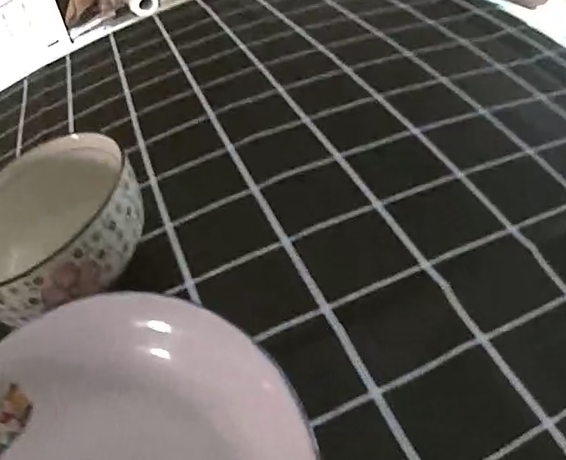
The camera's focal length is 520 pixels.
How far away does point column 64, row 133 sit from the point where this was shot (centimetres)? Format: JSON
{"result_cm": 41.5}
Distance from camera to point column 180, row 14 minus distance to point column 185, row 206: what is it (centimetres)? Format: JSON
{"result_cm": 23.9}
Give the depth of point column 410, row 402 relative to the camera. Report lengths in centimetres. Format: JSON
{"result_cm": 19.8}
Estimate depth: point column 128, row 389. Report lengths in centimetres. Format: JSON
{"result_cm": 20.7}
